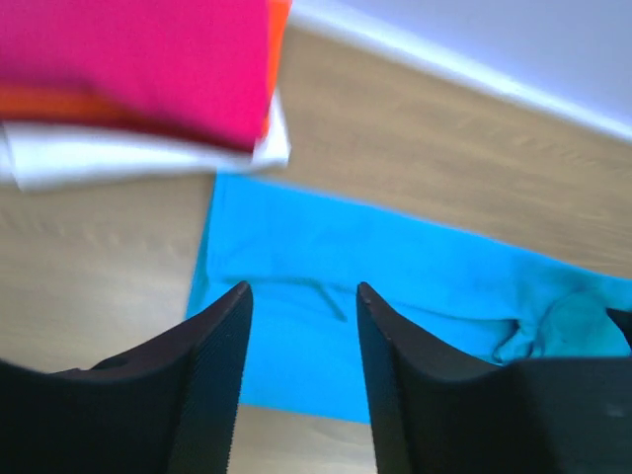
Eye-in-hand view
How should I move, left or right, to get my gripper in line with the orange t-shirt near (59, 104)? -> left
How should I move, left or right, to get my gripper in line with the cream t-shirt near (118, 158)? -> left
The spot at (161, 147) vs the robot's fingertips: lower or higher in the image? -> higher
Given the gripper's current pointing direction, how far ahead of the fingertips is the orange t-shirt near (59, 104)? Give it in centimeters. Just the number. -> 20.5
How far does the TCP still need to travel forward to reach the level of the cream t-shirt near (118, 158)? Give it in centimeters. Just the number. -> 20.4
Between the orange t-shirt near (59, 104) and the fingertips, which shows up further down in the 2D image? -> the fingertips
